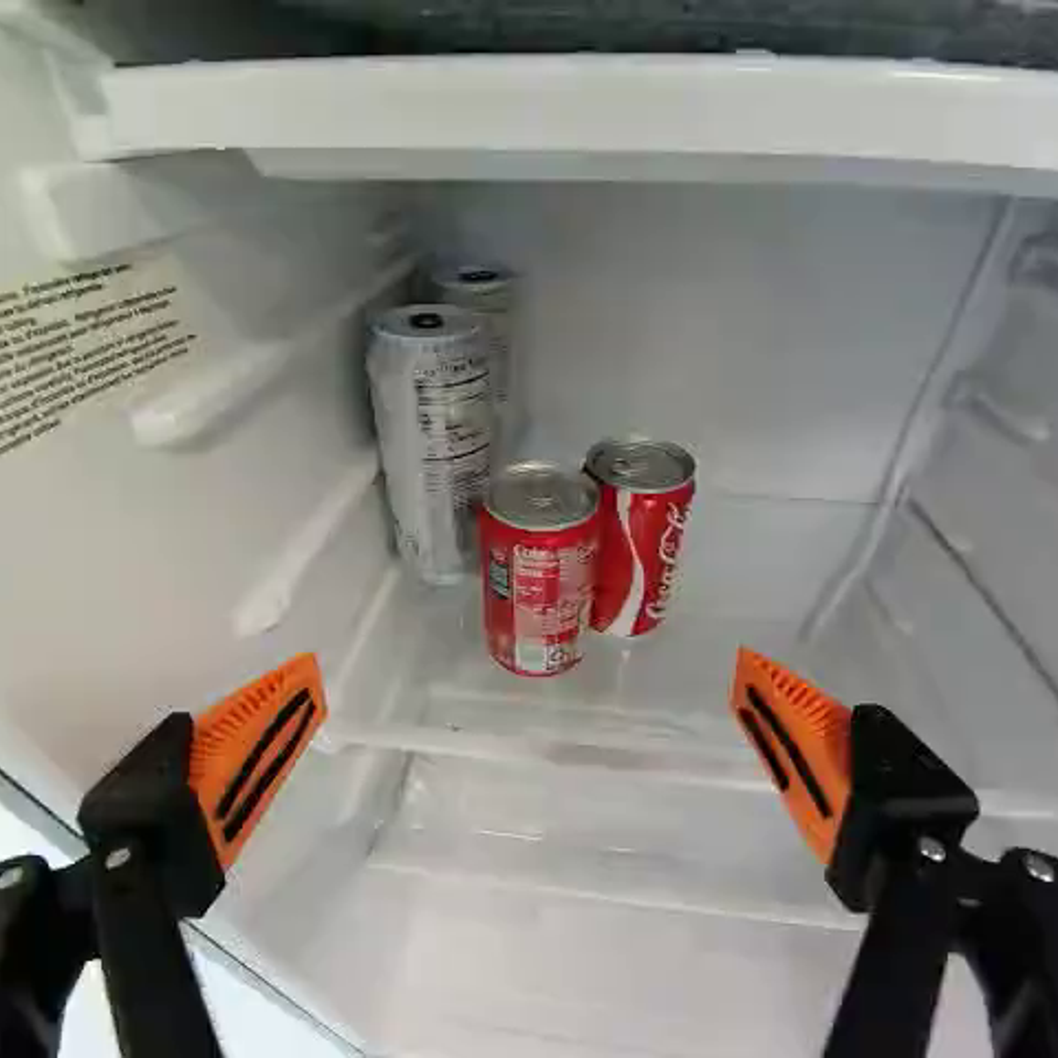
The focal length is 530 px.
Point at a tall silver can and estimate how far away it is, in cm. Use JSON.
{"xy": [426, 362], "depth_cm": 25.5}
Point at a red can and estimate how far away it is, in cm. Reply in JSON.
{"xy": [538, 519], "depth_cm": 23.6}
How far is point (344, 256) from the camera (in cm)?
25.6
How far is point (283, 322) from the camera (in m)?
0.215
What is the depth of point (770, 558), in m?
0.483
